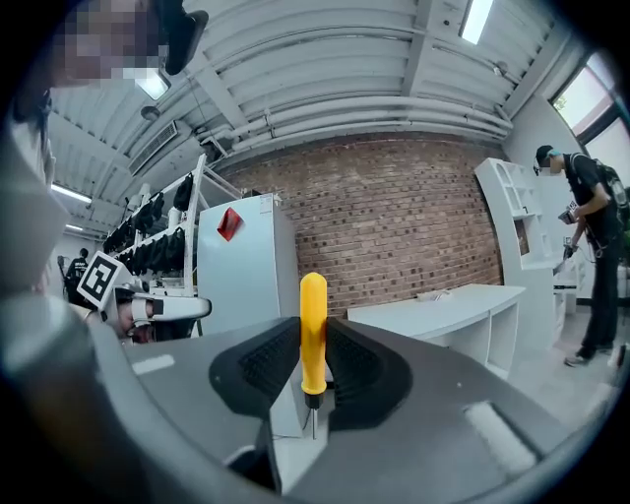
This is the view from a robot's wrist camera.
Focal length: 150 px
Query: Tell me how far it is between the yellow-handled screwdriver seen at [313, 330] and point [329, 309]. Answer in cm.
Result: 119.8 centimeters
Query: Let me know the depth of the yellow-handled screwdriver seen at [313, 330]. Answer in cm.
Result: 10.5 centimeters
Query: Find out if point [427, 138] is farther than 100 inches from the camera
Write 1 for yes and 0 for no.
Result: 0
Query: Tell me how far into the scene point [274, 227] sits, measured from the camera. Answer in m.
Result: 0.738 meters
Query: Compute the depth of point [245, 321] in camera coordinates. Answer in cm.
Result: 66.2 centimeters
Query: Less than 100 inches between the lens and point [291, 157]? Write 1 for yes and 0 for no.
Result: 1
